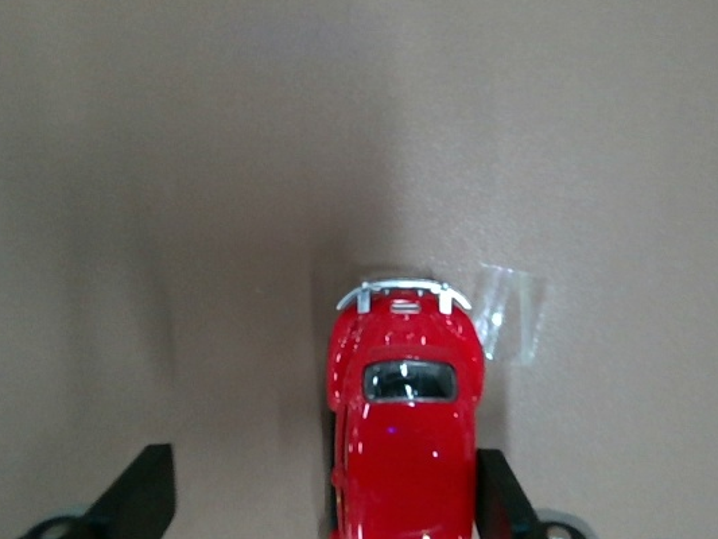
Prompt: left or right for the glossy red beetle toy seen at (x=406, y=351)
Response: Right.

